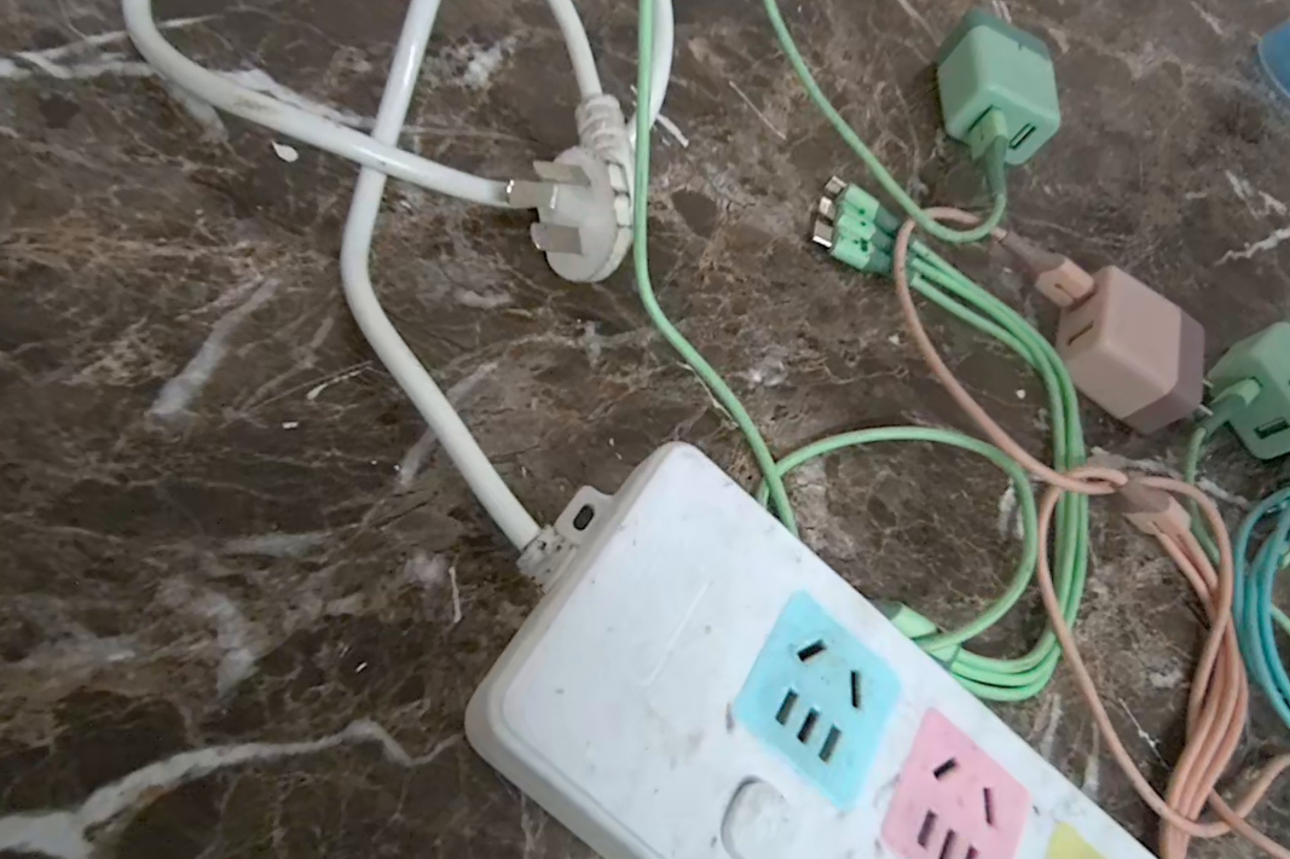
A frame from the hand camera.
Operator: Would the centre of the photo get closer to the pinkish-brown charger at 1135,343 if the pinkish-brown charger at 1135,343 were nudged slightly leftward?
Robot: yes
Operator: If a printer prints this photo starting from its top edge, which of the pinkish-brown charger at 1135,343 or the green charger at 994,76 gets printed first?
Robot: the green charger
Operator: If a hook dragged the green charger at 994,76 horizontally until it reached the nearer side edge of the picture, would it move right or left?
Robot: right
